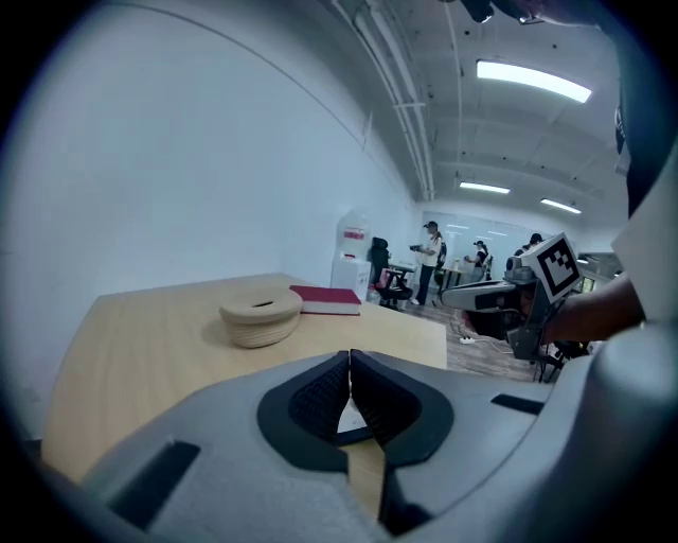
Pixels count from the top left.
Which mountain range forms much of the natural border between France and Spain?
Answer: The Pyrenees
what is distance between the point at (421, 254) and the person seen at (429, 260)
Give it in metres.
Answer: About 0.23 m.
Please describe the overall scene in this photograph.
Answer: The photograph shows an indoor workspace seen through a wide-angle lens, with gripper jaws in the foreground above a light wooden table. A round, beige object with a slot in its top and a red-covered book-like item rest on the table. In the background, several people are present near desks and a water dispenser, beneath bright ceiling lights.
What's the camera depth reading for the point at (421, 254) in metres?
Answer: About 3.23 m.
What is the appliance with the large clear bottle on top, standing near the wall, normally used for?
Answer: Dispensing drinking water
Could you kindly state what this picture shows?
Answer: It shows a gripper's view of a wooden tabletop holding a round beige object and a red book-like item, with people in a bright workspace beyond.
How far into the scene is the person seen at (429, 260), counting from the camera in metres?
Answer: About 3.12 m.
